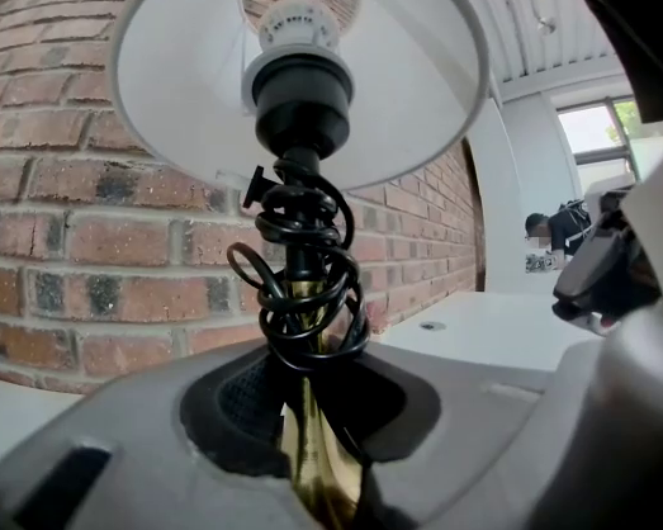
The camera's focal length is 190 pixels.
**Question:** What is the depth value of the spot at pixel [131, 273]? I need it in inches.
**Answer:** around 5 inches

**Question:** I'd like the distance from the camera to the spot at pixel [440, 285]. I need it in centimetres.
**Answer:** around 63 centimetres

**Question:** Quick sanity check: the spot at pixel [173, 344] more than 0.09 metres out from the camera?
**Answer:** yes

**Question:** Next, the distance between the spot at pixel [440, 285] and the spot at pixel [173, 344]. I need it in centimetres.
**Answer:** around 72 centimetres

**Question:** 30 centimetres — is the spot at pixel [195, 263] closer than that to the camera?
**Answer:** yes

